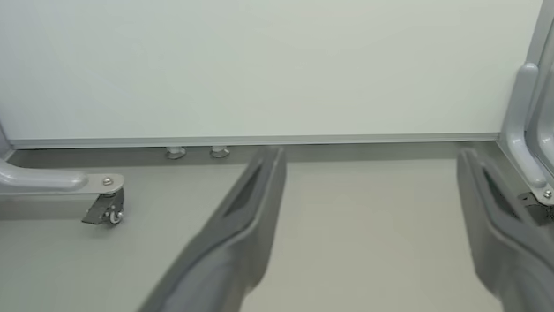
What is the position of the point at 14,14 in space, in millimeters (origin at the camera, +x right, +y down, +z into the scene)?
(-391, -214, 710)

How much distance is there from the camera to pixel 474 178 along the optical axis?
0.291 feet

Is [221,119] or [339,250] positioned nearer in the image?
[339,250]

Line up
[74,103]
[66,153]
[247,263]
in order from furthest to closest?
1. [66,153]
2. [74,103]
3. [247,263]

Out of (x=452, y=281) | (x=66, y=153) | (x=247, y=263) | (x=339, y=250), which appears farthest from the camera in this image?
(x=66, y=153)

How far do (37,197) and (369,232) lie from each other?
55.0 centimetres

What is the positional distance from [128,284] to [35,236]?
202mm

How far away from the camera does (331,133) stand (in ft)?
2.73

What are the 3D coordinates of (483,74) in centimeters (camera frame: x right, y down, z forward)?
(38.5, -15.2, 75.0)

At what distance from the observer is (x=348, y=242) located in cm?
71.8

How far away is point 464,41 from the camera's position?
0.71 m

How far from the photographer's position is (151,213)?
0.80 m

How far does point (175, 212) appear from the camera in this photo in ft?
2.63

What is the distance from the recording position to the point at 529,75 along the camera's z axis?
2.411 feet

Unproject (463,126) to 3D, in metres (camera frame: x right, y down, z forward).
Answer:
(0.375, -0.058, 0.820)

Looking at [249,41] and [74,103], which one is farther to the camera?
[74,103]

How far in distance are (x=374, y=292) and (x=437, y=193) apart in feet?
0.87

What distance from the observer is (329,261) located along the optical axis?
69.1cm

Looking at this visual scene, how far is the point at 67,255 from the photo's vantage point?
0.74 metres

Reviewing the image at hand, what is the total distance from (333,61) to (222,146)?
1.008 ft

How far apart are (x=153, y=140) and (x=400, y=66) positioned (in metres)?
0.47

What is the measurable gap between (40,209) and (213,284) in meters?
0.81

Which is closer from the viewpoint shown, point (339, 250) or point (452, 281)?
point (452, 281)
